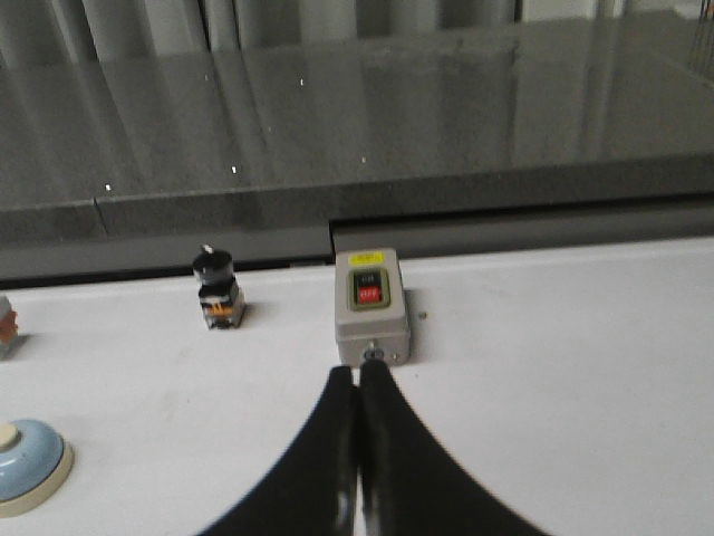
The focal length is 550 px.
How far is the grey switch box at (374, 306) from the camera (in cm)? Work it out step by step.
Actual size ≈ 5.6 cm
Opposite edges: (335, 309), (406, 305)
Size in pixels = √((406 - 335)² + (309 - 305)²) = 71 px
Depth = focal length · actual size / size in pixels = 550 · 5.6 / 71 = 43.4 cm
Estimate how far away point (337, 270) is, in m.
0.481
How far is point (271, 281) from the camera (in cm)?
56.2
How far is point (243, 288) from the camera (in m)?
0.556
